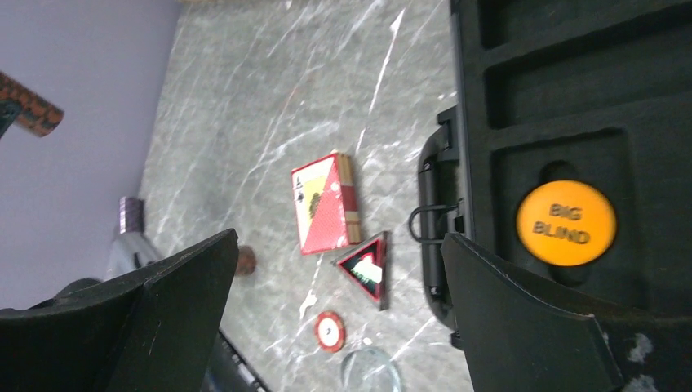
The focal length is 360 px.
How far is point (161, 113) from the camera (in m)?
0.657
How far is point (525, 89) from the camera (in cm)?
22.3
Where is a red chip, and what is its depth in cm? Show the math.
Location: (330, 331)
Edge pixels: (330, 311), (330, 351)
Span in pixels = 351 - 311 = 40 px
Physical span ≈ 3.9 cm
Depth = focal length * physical span / span in pixels = 360 * 3.9 / 40 = 35.1 cm
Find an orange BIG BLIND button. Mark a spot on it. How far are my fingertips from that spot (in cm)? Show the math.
Where the fingertips would meet: pixel (338, 239), depth ≈ 14.9 cm
Orange BIG BLIND button: pixel (565, 216), depth ≈ 20.1 cm
Ahead = object depth - fingertip depth = 20.1 - 14.9 = 5.2 cm
Right of the fingertips ≈ 12.8 cm
Down from the fingertips ≈ -0.6 cm
Straight-line distance = sqrt(ahead^2 + right^2 + down^2) = sqrt(5.2^2 + 12.8^2 + (-0.6)^2) = 13.8 cm
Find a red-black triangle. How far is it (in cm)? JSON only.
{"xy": [368, 253], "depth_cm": 32.5}
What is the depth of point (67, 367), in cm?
6.2
